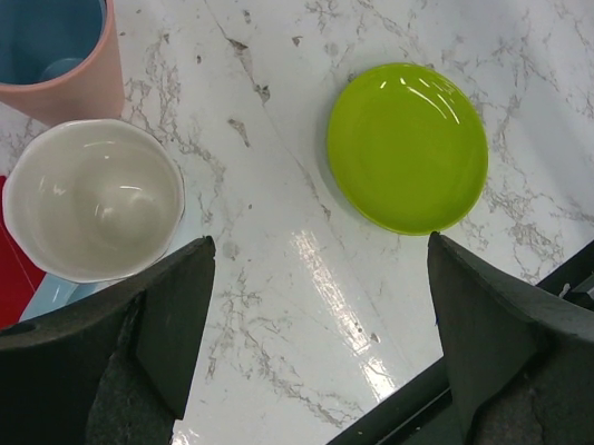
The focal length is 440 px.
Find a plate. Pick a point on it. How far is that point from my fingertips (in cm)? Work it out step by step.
Where the fingertips would meet: at (320, 247), depth ~ 14.9 cm
Plate: at (406, 140), depth ~ 38.7 cm
Ahead = object depth - fingertip depth = 38.7 - 14.9 = 23.8 cm
Right of the fingertips ~ 7.3 cm
Down from the fingertips ~ -6.5 cm
Straight-line distance = sqrt(ahead**2 + right**2 + down**2) = sqrt(23.8**2 + 7.3**2 + (-6.5)**2) = 25.7 cm
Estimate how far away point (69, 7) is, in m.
0.25
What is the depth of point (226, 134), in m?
0.35
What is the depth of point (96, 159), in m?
0.26
